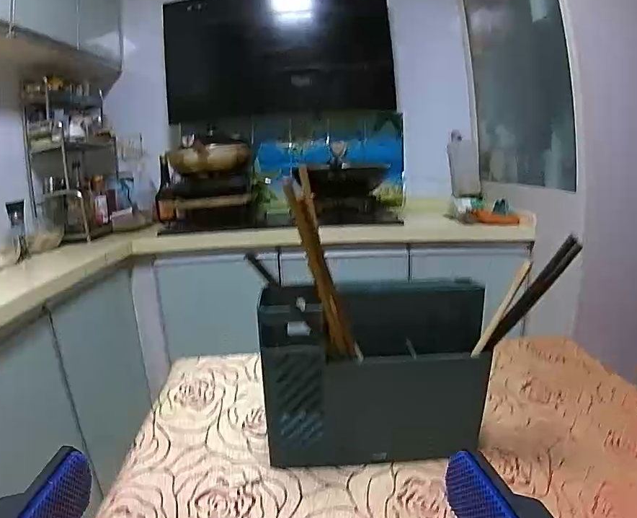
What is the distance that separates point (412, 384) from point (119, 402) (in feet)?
3.232

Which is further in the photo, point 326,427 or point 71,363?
point 71,363

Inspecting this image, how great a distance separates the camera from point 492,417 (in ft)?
1.527

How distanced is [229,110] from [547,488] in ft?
5.113

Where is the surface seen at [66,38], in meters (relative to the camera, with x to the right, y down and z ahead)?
(-0.799, -0.781, 1.187)

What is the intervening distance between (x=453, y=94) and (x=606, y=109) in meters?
0.865

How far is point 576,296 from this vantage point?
0.989 m

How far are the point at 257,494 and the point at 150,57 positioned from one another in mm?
1781

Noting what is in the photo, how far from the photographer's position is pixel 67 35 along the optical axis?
1.190m

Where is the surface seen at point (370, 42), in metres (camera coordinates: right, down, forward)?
(0.213, -0.820, 1.530)

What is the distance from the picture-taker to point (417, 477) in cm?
37.2

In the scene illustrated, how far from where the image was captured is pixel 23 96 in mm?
1188

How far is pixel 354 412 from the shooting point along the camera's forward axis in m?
0.379

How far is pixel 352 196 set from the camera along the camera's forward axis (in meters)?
1.470

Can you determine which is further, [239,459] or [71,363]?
[71,363]

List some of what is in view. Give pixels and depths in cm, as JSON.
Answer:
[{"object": "dark grey utensil holder", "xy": [375, 385], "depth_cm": 37.4}]

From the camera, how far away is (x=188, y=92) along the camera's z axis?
5.109ft

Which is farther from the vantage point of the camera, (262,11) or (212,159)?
(262,11)
